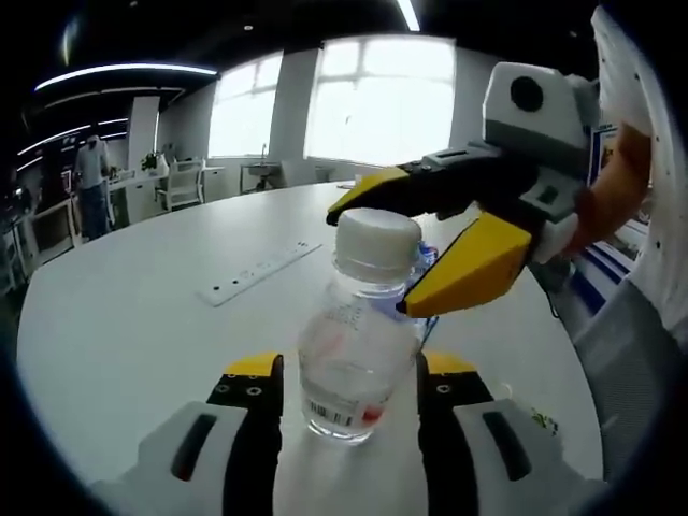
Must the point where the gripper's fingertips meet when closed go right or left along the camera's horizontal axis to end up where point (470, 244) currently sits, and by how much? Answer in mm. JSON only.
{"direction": "right", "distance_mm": 48}

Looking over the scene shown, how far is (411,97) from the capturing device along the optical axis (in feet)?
6.577

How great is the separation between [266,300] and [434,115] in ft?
8.262

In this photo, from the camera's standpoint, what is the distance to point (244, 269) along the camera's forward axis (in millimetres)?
370

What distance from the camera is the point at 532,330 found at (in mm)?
284

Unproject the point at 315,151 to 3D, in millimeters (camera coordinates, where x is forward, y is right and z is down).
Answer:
(2703, -452, -1356)

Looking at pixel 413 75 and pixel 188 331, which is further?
pixel 413 75

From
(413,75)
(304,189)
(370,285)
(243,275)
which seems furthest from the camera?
(413,75)

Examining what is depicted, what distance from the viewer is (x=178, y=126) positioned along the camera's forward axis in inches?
142.23

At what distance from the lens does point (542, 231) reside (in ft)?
0.238

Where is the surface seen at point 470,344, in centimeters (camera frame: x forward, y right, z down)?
(26.0, 16.3, 12.1)

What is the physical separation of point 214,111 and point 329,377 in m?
4.899

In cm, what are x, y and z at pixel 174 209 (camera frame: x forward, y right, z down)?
(203.4, -206.6, -54.4)

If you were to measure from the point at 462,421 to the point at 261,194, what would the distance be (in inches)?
45.00

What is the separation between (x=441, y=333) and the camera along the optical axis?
279mm

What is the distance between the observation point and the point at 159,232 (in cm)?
46.1

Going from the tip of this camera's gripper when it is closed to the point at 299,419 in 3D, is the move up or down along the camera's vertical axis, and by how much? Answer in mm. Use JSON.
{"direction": "down", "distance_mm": 91}

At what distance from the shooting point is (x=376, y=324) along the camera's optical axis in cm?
8.3

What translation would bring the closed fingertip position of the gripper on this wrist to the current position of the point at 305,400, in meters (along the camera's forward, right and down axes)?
(-0.016, -0.023, 0.033)

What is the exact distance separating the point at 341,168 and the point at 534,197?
2.724m

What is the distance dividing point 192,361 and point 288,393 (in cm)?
11.2

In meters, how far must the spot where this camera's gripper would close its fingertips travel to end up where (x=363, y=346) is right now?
0.044

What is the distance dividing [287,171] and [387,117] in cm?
153.3

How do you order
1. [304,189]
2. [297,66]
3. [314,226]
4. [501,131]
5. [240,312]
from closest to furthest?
[501,131], [240,312], [314,226], [304,189], [297,66]

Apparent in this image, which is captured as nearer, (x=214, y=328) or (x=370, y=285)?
(x=370, y=285)

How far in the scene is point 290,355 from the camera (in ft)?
0.726

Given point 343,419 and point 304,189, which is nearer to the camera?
point 343,419
